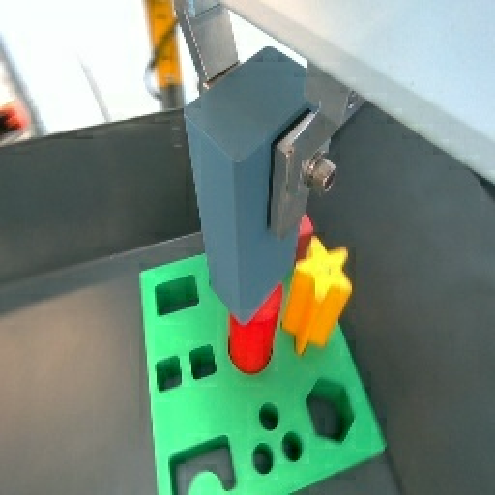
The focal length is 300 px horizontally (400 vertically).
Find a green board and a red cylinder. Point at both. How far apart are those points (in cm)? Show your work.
Green board: at (277, 434), depth ≈ 31.4 cm
Red cylinder: at (252, 343), depth ≈ 29.1 cm
Offset in the image plane ≈ 8.2 cm
Depth offset = 31.4 - 29.1 = 2.3 cm
Total distance = √(offset in the image plane² + depth offset²) = √(8.2² + 2.3²) = 8.5 cm
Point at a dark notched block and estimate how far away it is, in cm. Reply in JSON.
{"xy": [232, 128], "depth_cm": 11.5}
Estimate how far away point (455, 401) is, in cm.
31.0
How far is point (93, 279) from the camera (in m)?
0.44
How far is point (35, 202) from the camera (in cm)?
39.2
